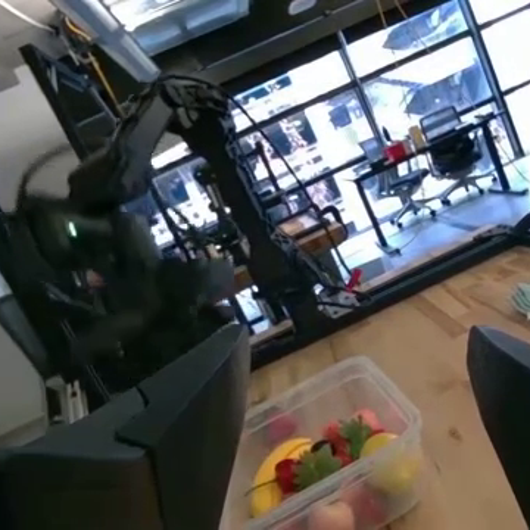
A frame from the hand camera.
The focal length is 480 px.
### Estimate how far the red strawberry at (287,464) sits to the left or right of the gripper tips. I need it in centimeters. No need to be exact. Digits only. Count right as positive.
-5

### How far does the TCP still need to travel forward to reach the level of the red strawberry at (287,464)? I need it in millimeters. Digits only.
227

